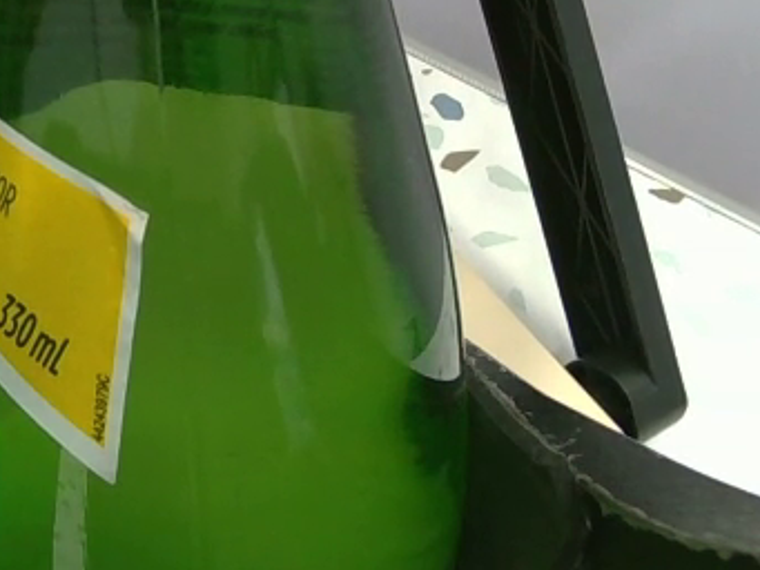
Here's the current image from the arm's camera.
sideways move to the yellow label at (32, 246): 14 mm left
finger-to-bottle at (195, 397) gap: 68 mm
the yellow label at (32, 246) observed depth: 82 mm
